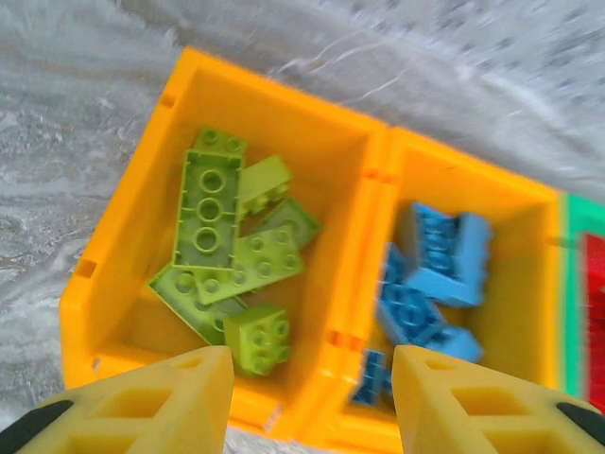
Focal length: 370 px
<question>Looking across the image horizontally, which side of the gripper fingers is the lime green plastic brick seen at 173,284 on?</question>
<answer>left</answer>
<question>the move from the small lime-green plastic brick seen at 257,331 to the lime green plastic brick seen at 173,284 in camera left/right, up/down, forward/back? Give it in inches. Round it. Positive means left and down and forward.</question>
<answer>[2, -1, 1]</answer>
